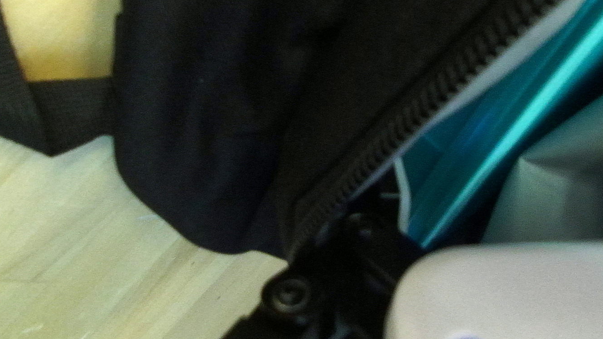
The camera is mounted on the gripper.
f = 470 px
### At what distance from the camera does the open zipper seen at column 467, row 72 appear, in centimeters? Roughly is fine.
about 8 centimetres

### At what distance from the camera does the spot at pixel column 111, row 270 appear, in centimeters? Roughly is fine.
about 24 centimetres

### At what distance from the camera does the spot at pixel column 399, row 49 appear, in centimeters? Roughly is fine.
about 10 centimetres

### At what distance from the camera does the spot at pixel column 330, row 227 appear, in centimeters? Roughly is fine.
about 12 centimetres

